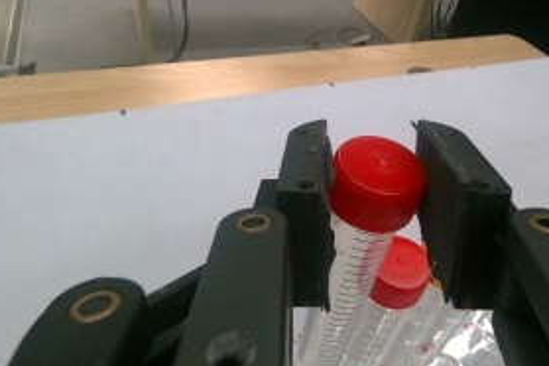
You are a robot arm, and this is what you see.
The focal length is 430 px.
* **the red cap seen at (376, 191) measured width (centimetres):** 1.9
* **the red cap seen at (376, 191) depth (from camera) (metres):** 0.095
